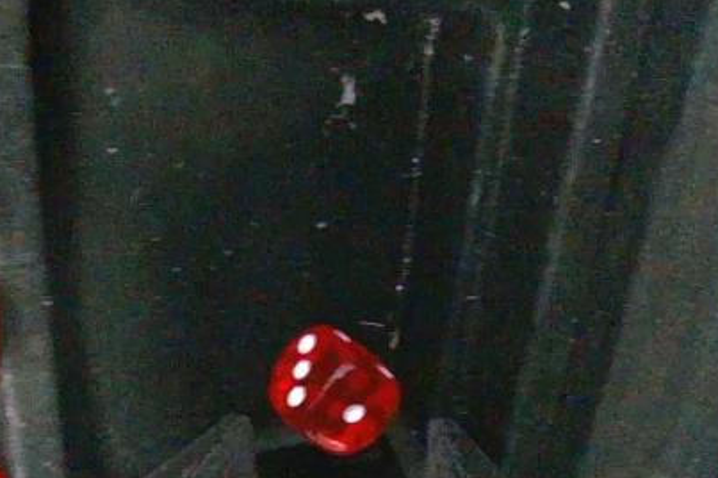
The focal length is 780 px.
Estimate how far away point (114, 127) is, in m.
0.115
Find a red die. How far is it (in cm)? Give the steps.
Pixel: (334, 391)
Edges: (283, 353), (383, 428)
Size in pixels = sqrt((383 - 283)^2 + (428 - 353)^2) = 125 px
Actual size ≈ 2.4 cm
Distance = focal length * actual size / size in pixels = 780 * 2.4 / 125 = 15.0 cm
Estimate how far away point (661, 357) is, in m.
0.123
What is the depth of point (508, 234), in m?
0.130
